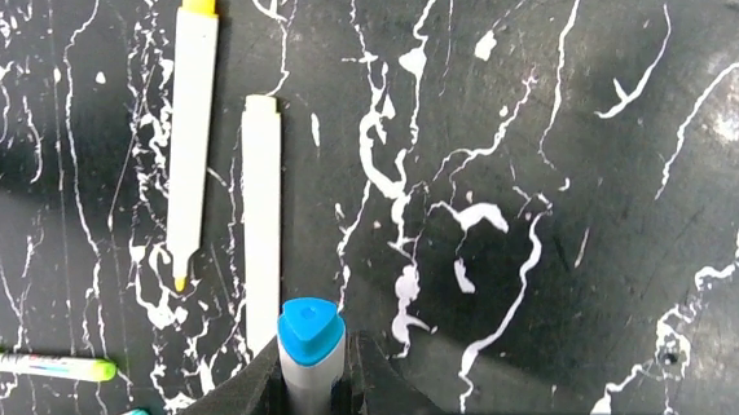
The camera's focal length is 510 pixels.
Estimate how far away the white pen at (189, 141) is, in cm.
18.4
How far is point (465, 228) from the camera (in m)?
0.158
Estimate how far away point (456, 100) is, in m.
0.148
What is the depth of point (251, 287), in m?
0.191
